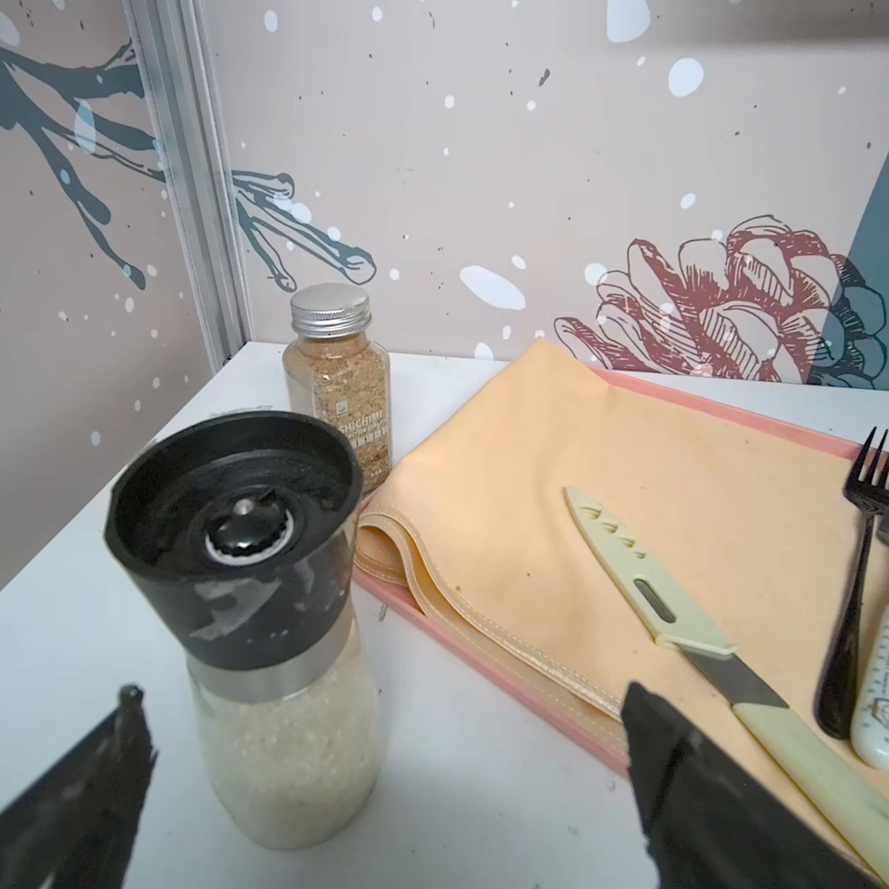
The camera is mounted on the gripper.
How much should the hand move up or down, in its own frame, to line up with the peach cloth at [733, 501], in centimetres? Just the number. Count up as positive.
-7.5
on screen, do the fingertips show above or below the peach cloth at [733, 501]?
below
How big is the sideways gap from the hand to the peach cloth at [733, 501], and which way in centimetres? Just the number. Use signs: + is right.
20.1
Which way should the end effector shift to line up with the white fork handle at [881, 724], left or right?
right
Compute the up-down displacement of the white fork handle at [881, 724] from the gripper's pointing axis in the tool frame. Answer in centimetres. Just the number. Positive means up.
-8.2
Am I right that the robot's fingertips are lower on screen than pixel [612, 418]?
yes
